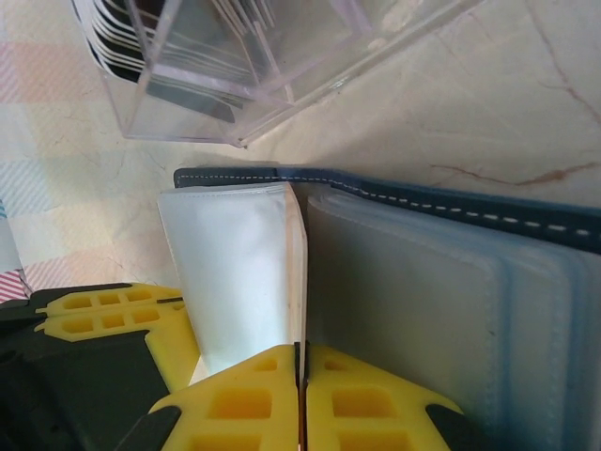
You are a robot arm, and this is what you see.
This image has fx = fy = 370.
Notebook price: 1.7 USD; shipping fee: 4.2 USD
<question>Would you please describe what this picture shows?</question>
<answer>Yellow and black gripper fingers are at an open dark blue booklet with translucent plastic sleeves, on a pale veined surface near a clear plastic box.</answer>
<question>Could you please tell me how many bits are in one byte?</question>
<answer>Eight bits</answer>
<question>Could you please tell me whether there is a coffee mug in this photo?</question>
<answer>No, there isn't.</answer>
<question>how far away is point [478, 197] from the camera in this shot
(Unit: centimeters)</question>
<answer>7.6 cm.</answer>
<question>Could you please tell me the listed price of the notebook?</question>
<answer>1.7 USD</answer>
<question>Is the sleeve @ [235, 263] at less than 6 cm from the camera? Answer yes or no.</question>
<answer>No.</answer>
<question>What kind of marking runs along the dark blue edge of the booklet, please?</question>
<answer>White dashed stitching</answer>
